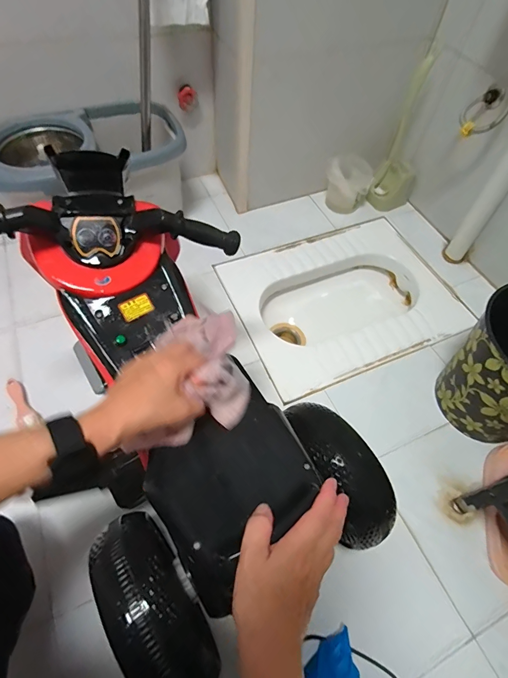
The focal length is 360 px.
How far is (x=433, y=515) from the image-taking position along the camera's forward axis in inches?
26.83

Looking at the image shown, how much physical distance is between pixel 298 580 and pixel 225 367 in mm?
212

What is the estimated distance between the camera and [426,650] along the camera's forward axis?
531 mm

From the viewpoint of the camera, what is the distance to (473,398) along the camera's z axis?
0.673m

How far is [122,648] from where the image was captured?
398 mm

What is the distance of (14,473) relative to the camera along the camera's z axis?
0.278m

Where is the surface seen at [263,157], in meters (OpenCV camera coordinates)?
(0.027, -0.509, 1.021)

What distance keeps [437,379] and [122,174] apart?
73.9 cm

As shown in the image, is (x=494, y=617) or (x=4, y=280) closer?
(x=494, y=617)

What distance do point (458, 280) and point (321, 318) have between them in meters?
0.383

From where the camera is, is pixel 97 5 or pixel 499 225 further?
pixel 499 225

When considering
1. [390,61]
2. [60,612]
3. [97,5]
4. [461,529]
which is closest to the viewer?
[60,612]

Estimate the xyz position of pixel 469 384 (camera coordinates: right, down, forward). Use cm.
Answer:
(39.6, 8.4, 66.9)

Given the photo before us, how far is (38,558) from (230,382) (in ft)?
1.675

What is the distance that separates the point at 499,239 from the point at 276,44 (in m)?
0.738

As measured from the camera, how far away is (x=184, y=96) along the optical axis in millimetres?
936

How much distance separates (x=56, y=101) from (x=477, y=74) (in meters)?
1.109

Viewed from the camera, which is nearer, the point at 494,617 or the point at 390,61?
the point at 494,617

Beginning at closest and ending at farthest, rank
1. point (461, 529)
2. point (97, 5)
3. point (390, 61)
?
point (461, 529)
point (97, 5)
point (390, 61)

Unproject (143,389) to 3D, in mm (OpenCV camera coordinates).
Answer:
(-108, 49, 356)

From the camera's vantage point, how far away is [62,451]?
0.299 meters

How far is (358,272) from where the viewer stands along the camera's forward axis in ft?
3.560

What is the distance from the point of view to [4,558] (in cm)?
49.1
